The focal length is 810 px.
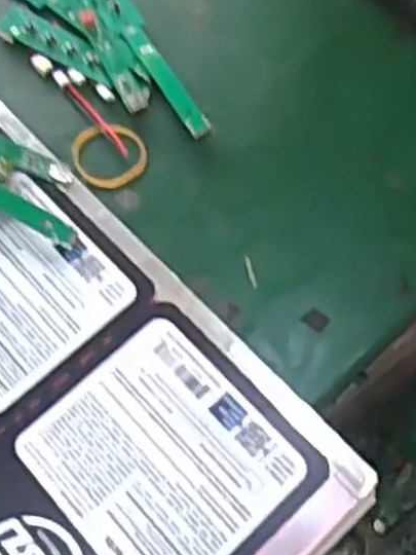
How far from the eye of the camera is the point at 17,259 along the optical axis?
1.116ft

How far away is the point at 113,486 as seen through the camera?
1.007ft

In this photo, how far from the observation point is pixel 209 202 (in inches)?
14.55

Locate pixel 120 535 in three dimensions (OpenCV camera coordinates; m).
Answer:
(-0.032, 0.093, 0.299)

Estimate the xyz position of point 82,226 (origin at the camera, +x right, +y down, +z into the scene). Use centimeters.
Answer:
(-5.4, -2.2, 34.6)

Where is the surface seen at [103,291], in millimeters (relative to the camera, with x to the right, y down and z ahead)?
(-44, 6, 337)

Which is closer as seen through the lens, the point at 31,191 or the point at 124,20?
the point at 31,191

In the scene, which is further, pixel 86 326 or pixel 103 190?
pixel 103 190

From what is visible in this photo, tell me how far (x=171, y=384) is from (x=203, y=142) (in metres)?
0.12

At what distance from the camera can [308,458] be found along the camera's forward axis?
0.32 metres

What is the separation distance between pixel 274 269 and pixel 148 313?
0.06m

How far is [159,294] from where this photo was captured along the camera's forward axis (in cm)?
33.6

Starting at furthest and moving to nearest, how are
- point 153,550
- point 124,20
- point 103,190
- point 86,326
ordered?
point 124,20 > point 103,190 > point 86,326 > point 153,550

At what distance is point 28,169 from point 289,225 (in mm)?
119

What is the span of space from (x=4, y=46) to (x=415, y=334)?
482 millimetres

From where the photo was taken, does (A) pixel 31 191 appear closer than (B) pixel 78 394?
No

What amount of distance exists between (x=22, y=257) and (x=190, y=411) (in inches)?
3.78

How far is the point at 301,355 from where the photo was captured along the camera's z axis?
347 millimetres

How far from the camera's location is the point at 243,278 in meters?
0.36

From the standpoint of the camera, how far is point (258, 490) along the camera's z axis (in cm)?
30.7

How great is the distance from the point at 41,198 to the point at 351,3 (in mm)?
194

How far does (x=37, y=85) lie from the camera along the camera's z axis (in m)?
0.39

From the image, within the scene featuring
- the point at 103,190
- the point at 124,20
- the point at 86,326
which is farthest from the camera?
the point at 124,20
